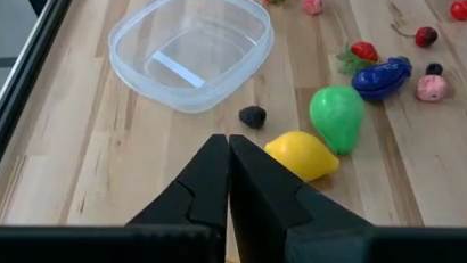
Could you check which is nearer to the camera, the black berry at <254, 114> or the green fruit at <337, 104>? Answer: The green fruit
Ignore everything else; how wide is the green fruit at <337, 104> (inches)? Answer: 1.8in
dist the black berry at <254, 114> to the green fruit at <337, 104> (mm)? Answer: 85mm
